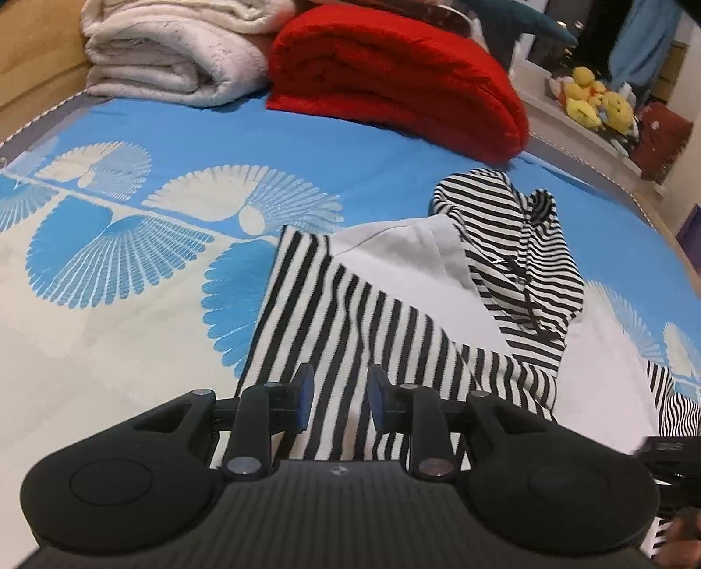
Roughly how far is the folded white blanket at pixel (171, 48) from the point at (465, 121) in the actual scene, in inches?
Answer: 26.7 inches
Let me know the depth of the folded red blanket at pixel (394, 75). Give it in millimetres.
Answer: 533 millimetres
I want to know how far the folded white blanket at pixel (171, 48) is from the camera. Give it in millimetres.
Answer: 499 millimetres
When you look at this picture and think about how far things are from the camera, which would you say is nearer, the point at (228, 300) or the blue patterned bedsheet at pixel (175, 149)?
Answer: The point at (228, 300)
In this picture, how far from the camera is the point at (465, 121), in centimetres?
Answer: 59.2 centimetres
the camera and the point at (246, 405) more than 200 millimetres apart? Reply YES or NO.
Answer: NO
